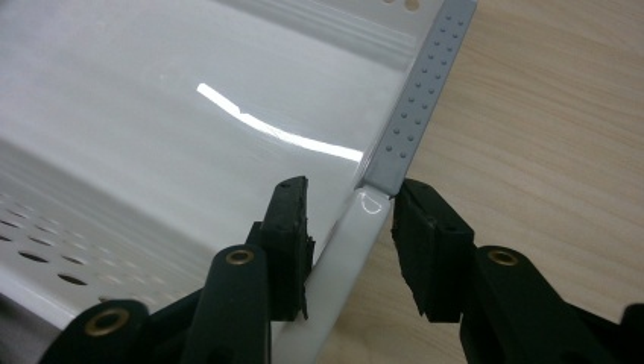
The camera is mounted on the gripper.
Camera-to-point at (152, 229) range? 6.7 in
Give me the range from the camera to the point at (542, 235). 6.6 in
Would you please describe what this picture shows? A black two-fingered gripper is positioned around the rim of a white plastic basket with a grey dotted strip on its edge, resting on a light wood-grain surface.
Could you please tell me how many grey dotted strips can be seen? There is one grey dotted strip.
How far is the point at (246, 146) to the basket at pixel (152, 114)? 2.4 in
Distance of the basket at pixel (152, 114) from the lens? 7.7 in
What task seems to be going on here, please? Gripping the white basket's rim
